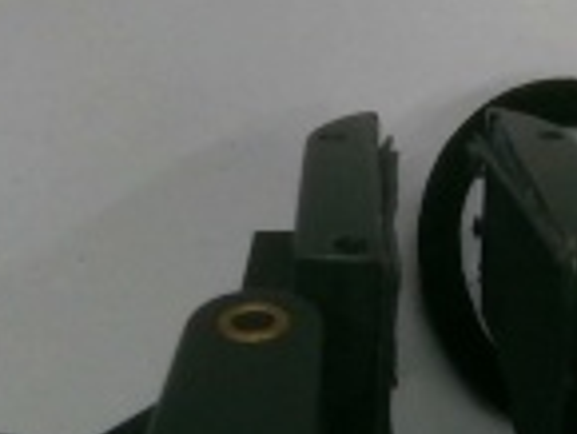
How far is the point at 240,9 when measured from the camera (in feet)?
0.42

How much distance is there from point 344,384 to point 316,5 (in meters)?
0.07

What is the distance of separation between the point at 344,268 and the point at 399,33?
6.4cm

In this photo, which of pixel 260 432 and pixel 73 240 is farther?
pixel 73 240

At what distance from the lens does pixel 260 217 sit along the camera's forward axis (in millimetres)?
118

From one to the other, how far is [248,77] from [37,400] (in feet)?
0.17

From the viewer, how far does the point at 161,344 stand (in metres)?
0.11

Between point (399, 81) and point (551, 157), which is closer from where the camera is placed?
point (551, 157)

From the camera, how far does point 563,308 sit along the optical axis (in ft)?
0.24

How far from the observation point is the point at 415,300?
0.11 m

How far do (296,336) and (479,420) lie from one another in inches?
1.95

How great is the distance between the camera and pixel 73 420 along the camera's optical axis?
0.11 m

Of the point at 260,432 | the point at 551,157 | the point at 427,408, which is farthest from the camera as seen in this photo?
the point at 427,408

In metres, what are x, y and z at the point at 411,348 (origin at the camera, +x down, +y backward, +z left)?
(0.017, -0.111, -0.016)

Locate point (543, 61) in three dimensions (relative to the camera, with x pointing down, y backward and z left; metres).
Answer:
(-0.023, -0.126, -0.038)

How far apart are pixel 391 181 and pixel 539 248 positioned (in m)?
0.04

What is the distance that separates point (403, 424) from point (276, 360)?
0.156ft

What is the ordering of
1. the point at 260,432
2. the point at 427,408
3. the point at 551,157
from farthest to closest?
the point at 427,408, the point at 551,157, the point at 260,432

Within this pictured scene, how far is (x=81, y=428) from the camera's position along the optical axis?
10.9 centimetres

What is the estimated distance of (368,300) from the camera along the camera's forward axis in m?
0.07

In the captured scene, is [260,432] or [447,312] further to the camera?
[447,312]

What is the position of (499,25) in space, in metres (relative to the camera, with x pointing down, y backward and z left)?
(-0.029, -0.128, -0.032)

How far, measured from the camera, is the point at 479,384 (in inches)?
4.29
